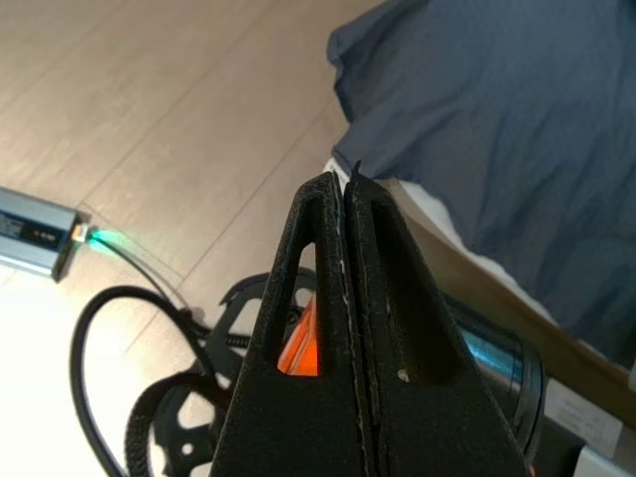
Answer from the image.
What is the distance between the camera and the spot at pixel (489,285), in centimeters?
Approximately 75.5 cm.

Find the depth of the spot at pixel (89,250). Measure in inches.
Approximately 38.1 in.

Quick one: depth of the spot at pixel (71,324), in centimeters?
Approximately 93.1 cm.

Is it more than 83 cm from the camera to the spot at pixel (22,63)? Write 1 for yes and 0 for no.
1

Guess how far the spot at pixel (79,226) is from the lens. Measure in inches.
Approximately 38.1 in.

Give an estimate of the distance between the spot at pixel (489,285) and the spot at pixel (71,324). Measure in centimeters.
Approximately 62.7 cm.

